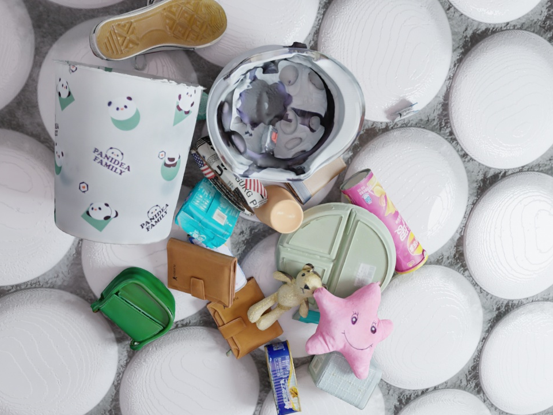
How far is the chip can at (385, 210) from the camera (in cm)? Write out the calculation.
Edge pixels: (352, 175), (415, 269)
Actual size across the view ≈ 21.8 cm
Size in pixels = √((415 − 352)² + (269 − 175)²) = 113 px
Focal length ≈ 530 px
Depth = focal length × actual size ÷ size in pixels = 530 × 21.8 ÷ 113 = 102.2 cm
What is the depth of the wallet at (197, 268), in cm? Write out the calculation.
Edge pixels: (167, 262), (234, 283)
Actual size across the view ≈ 12.7 cm
Size in pixels = √((234 − 167)² + (283 − 262)²) = 70 px
Depth = focal length × actual size ÷ size in pixels = 530 × 12.7 ÷ 70 = 96.2 cm
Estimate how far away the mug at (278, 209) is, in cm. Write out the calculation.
Edge pixels: (254, 208), (293, 231)
Actual size across the view ≈ 8.2 cm
Size in pixels = √((293 − 254)² + (231 − 208)²) = 45 px
Depth = focal length × actual size ÷ size in pixels = 530 × 8.2 ÷ 45 = 96.6 cm
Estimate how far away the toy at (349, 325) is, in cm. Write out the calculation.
Edge pixels: (362, 287), (361, 379)
Actual size across the view ≈ 17.0 cm
Size in pixels = √((362 − 361)² + (379 − 287)²) = 92 px
Depth = focal length × actual size ÷ size in pixels = 530 × 17.0 ÷ 92 = 97.9 cm
